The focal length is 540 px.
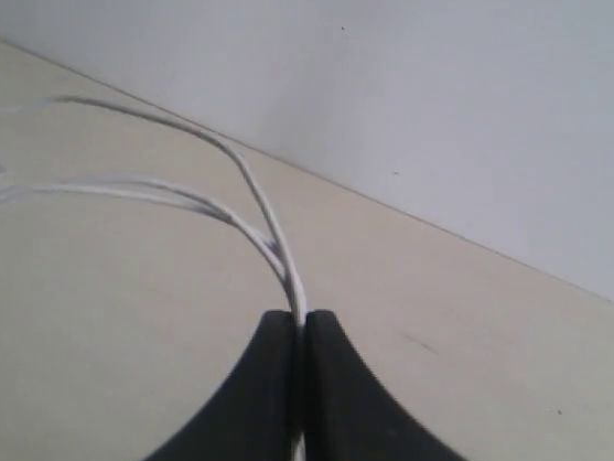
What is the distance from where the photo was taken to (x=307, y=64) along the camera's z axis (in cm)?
49.3

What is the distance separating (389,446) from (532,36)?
0.41 metres

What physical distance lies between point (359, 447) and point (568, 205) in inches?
19.17

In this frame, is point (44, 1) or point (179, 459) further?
point (44, 1)

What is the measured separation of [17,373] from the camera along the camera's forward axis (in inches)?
15.09

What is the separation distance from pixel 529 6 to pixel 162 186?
0.35 metres

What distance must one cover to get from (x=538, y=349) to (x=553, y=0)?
0.29 meters

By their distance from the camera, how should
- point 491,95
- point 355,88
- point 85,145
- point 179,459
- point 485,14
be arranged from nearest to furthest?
point 179,459, point 485,14, point 491,95, point 355,88, point 85,145

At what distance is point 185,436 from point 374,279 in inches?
17.51

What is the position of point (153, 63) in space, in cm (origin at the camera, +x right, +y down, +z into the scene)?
(-16.0, -17.5, 55.8)

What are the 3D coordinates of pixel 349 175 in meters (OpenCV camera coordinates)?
(0.045, -0.058, 0.572)

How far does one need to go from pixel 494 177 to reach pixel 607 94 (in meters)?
0.12

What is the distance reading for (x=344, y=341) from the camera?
0.336 feet

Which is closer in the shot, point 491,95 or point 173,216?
point 491,95

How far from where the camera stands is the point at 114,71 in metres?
0.59

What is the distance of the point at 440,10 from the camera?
416mm

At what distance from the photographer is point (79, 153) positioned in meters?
0.53

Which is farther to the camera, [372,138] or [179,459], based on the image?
[372,138]

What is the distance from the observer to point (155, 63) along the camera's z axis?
55.8 centimetres

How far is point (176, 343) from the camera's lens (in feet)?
1.39

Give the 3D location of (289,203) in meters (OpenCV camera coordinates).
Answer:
(-0.018, -0.028, 0.552)

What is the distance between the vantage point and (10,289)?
42.1 cm

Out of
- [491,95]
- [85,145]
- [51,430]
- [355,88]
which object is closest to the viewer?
[51,430]
